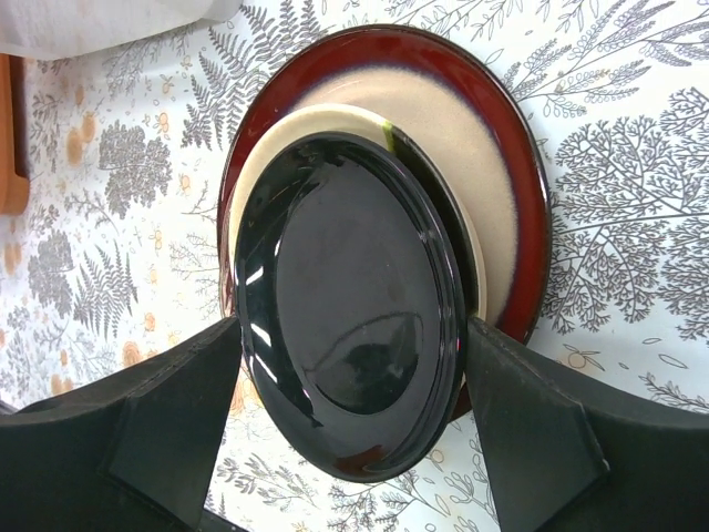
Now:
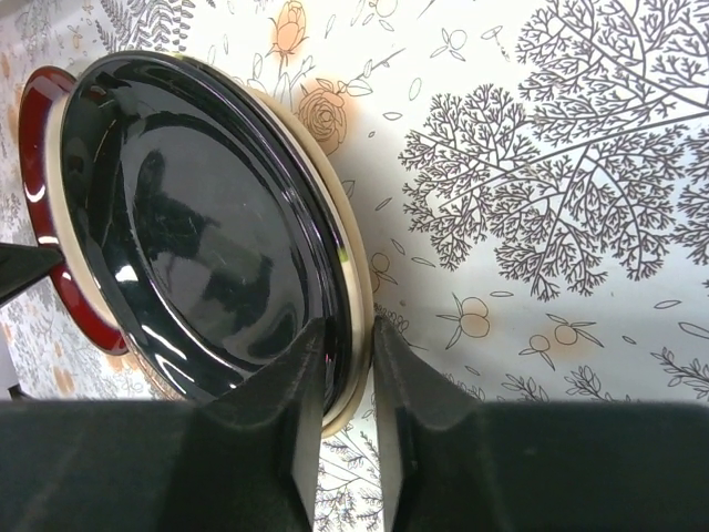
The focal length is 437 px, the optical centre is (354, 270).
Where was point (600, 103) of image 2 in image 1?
[613, 200]
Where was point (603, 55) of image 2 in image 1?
[616, 170]
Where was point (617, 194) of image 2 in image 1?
[621, 262]
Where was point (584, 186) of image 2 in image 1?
[598, 254]
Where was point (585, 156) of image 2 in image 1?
[600, 234]
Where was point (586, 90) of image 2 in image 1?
[604, 190]
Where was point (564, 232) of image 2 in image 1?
[582, 285]
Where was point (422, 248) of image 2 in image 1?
hidden
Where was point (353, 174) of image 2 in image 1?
hidden
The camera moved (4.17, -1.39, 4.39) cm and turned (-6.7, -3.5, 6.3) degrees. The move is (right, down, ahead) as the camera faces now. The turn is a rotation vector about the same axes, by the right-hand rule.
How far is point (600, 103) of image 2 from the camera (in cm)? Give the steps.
In image 1: (613, 200)
Lens distortion: small
Without the rotation = (613, 200) rotated by (6.7, 3.5, -6.3) degrees = (646, 111)
Disparity in x = 646 - 600 = 46 px
Pixels from centre = 646 - 354 = 292 px
Depth = (focal length * move right - pixels from centre * move ahead) / disparity = (437 * 4.17 - 292 * 4.39) / 46 = (1822.29 - 1281.88) / 46 = 540.41 / 46 = 11.7 cm
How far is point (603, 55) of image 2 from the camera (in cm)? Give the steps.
In image 1: (616, 170)
Lens distortion: small
Without the rotation = (616, 170) rotated by (6.7, 3.5, -6.3) degrees = (648, 77)
Disparity in x = 648 - 603 = 45 px
Pixels from centre = 648 - 354 = 294 px
Depth = (focal length * move right - pixels from centre * move ahead) / disparity = (437 * 4.17 - 294 * 4.39) / 45 = (1822.29 - 1290.66) / 45 = 531.63 / 45 = 11.8 cm
